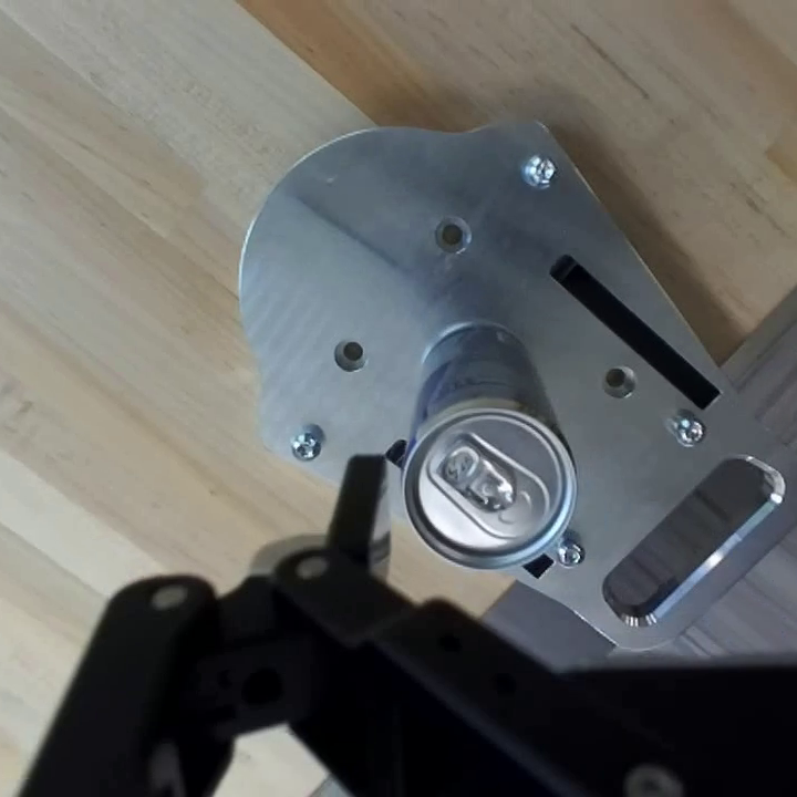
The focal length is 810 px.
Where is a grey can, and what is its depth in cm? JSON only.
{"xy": [493, 488], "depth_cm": 24.1}
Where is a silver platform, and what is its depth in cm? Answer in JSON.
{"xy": [334, 260], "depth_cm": 34.8}
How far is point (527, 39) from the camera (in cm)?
33.7
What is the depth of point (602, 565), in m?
0.39
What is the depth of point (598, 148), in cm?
35.0
